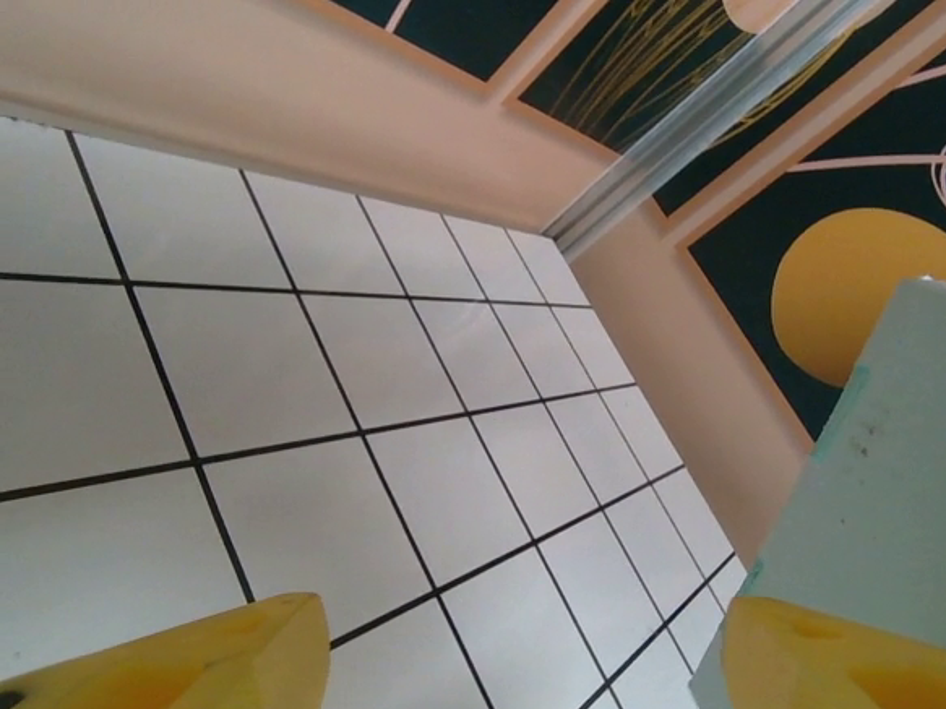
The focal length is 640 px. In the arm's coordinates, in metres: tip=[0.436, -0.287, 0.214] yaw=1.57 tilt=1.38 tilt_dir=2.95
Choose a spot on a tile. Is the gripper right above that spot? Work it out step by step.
Tile: at (250, 377)
Spot straight below the gripper: below the image
Error right in the image ≈ -0.014 m
Error up in the image ≈ 0.210 m
Image right, in the arm's axes = (cos(yaw), sin(yaw)) = (cos(1.57), sin(1.57)) = (0.001, 1.000)
Image up, in the arm's axes = (-sin(yaw), cos(yaw)) = (-1.000, 0.001)
Move = error right × image right + error up × image up = -0.014 × (0.001, 1.000) + 0.210 × (-1.000, 0.001) = (-0.210, -0.014) m
Goal = tip + move = (0.436, -0.287) + (-0.210, -0.014) = (0.226, -0.301) m
Length of the move = √((-0.210)² + (-0.014)²) = 0.210 m
Lined up (within 0.02 m)? 0.210 ≥ 0.02, so no
